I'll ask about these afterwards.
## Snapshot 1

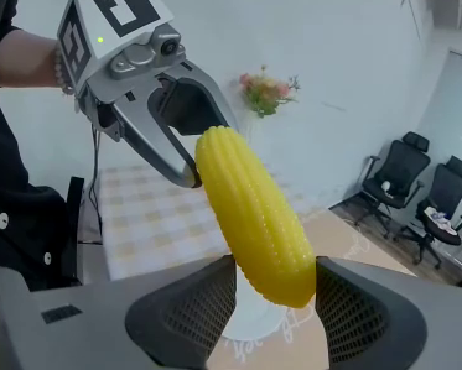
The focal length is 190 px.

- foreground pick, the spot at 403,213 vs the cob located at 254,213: The cob located at 254,213
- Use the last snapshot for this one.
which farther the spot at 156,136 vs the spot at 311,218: The spot at 311,218
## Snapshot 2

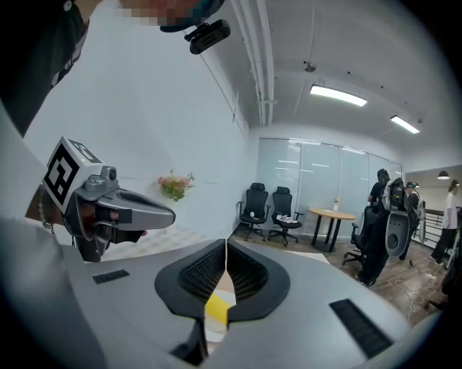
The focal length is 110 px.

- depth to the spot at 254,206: 222.9 cm
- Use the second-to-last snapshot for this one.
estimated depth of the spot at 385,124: 134.1 cm
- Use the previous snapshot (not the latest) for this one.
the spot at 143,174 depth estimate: 55.5 cm
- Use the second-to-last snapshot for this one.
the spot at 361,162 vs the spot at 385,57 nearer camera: The spot at 385,57
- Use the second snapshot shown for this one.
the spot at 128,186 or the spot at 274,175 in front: The spot at 128,186
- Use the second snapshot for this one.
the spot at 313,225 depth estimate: 205.8 cm
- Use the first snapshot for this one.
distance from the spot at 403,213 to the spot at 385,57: 178.9 cm
